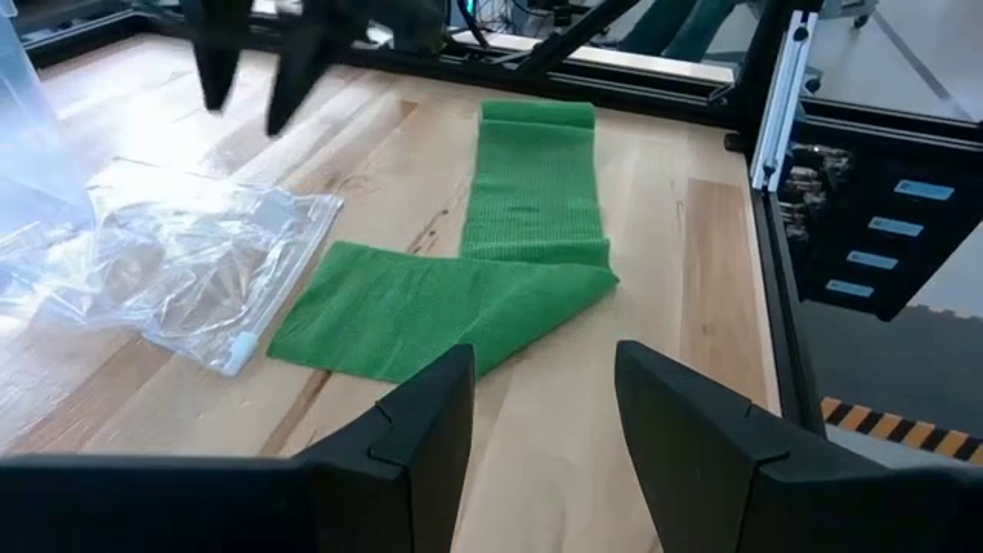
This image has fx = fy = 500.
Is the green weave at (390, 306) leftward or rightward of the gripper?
left
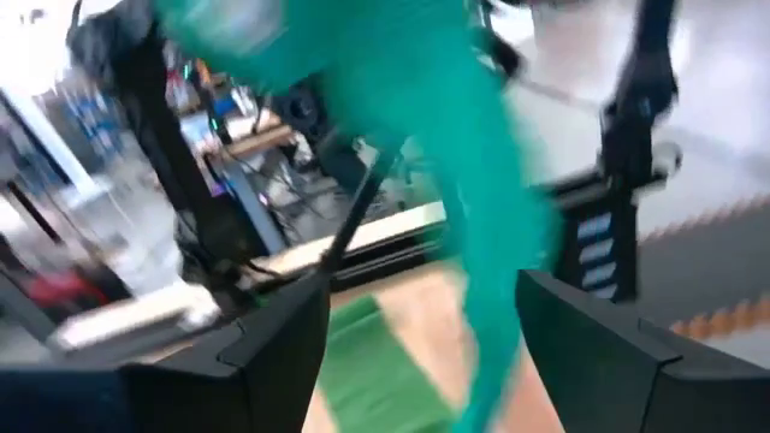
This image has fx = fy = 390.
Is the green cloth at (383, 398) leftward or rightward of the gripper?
left
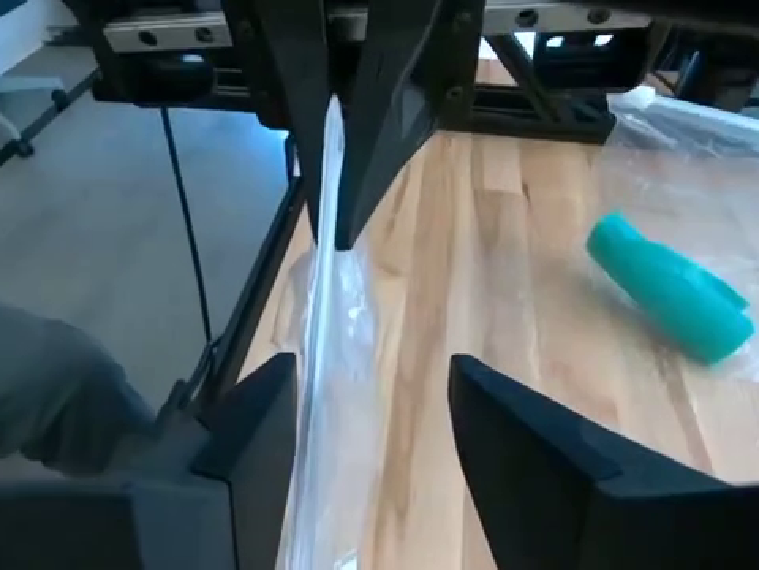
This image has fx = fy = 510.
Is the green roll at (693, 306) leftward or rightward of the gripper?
right
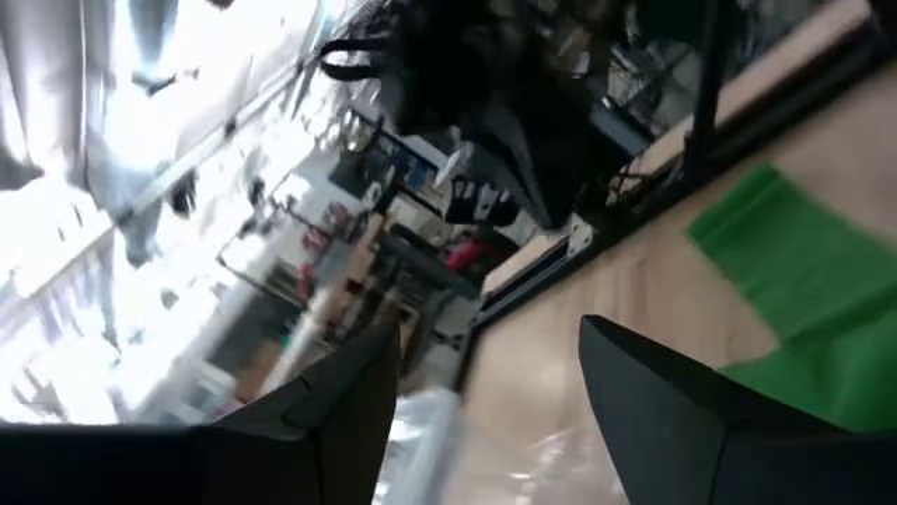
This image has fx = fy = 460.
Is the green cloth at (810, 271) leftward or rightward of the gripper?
right
